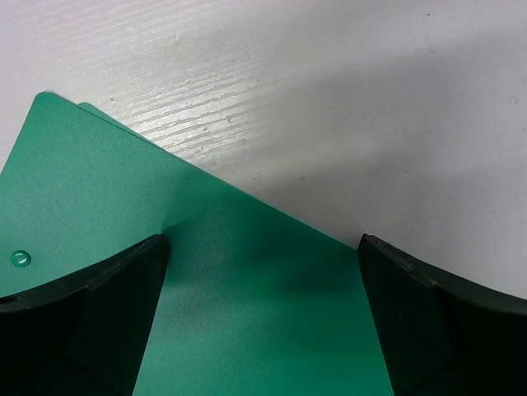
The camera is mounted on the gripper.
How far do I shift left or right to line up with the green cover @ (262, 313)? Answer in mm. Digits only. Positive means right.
+1
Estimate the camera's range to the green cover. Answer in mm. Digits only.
151
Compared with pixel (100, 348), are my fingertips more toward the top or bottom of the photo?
top
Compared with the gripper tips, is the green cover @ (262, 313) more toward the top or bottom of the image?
bottom
